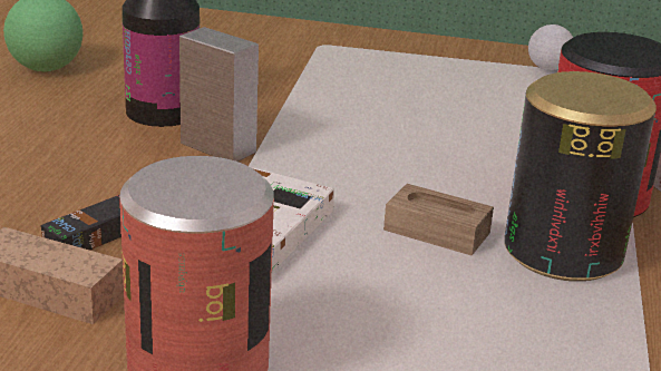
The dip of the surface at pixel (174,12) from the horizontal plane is 57°.
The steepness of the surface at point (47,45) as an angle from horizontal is 89°.
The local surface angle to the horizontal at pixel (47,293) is 90°.
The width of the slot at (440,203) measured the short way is 1.7 centimetres.
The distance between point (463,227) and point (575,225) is 7.1 centimetres.
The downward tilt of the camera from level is 27°.
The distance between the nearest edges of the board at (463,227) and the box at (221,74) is 13.2 centimetres.
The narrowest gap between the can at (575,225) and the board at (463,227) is 1.1 centimetres.
